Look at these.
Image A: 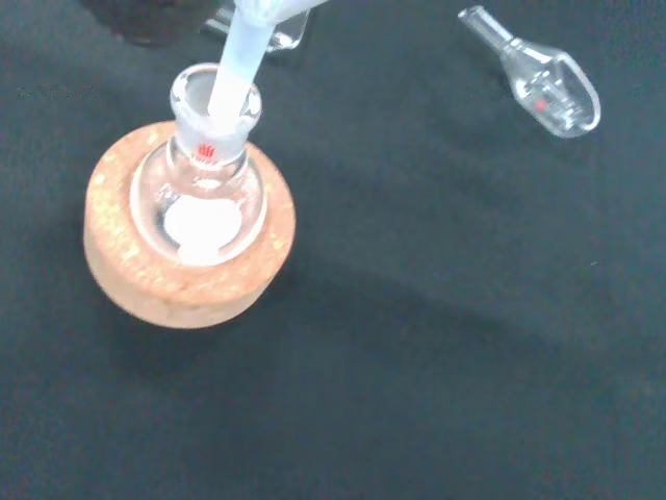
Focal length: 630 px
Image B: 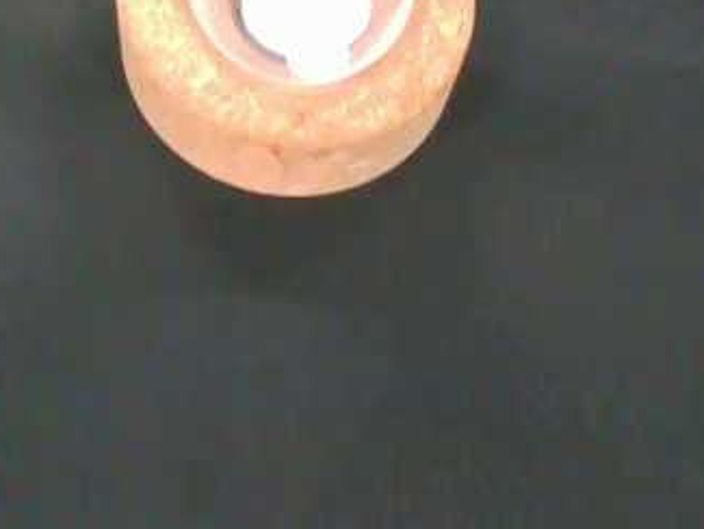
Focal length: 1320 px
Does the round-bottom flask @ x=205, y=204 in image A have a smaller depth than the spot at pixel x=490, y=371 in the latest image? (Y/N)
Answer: Y
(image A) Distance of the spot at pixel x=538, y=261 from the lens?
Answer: about 343 mm
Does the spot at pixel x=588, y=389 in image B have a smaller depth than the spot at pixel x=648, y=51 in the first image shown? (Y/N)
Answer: Y
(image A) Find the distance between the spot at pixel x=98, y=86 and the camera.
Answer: about 284 mm
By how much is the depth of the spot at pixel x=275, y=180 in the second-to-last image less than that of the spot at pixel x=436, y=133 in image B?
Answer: 52 mm
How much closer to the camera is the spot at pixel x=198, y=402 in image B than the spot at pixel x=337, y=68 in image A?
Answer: 61 mm
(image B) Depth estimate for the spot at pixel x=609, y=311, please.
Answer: about 305 mm
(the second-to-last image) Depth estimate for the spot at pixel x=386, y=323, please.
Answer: about 290 mm
